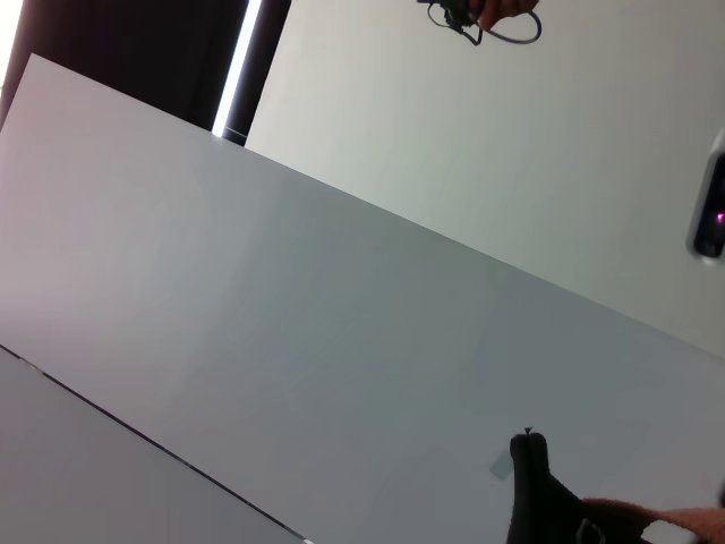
Query: camera to point (77, 438) distance pls
Result: 81.9 centimeters
Query: Quick one: depth of point (86, 44)?
Result: 247.0 centimeters
Query: Please identify which of point (594, 308) and point (111, 415) is nearest the camera.
Result: point (594, 308)
Query: i need the depth for point (186, 156)
Result: 86.1 centimeters
Query: From the camera, how far is point (213, 102)?
Result: 258.8 centimeters
Query: Could you tell me how far apart point (486, 428) and point (77, 438) really are?
Result: 47.4 centimeters
